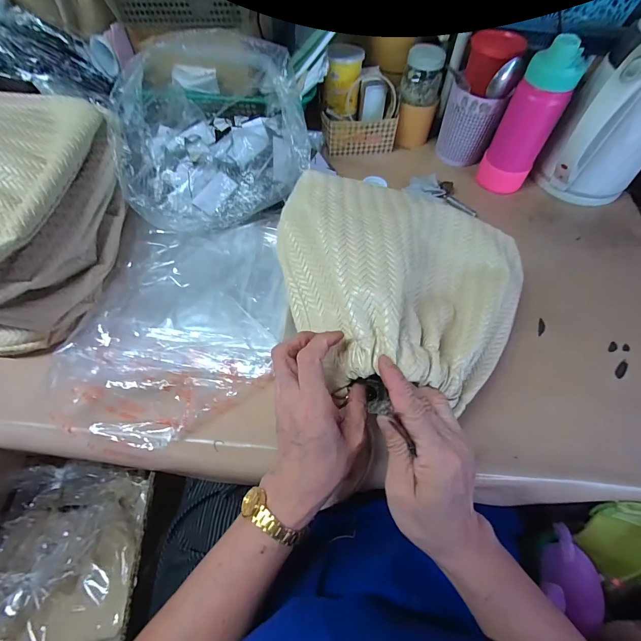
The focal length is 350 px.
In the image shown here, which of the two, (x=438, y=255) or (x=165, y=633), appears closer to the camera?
(x=165, y=633)

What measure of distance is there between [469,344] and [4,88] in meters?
0.669

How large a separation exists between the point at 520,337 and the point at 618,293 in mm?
169

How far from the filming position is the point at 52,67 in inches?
21.01

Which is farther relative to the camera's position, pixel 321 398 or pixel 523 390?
pixel 523 390

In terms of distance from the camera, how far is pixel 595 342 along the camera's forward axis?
444mm

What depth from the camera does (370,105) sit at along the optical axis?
624 millimetres

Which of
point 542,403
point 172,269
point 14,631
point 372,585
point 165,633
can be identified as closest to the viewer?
point 165,633

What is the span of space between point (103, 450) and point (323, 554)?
247 mm

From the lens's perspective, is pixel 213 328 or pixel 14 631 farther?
pixel 14 631

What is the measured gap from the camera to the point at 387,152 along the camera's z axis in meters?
0.654

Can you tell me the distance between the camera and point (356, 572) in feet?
1.099

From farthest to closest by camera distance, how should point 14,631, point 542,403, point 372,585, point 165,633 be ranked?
point 14,631, point 542,403, point 372,585, point 165,633

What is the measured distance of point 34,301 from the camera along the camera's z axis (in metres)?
0.386

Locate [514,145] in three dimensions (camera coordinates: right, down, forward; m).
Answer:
(0.300, -0.271, 0.537)

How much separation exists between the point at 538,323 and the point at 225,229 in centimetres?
45.3

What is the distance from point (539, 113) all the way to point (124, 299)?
2.037 ft

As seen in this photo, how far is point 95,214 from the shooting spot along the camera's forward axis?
412 millimetres

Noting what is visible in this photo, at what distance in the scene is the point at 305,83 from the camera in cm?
56.9

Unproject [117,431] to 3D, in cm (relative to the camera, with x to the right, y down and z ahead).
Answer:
(-21.3, 11.7, 36.4)

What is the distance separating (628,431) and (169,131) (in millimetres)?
721

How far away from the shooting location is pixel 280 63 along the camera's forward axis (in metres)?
0.454

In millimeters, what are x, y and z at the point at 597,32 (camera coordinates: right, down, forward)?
(394, -410, 493)
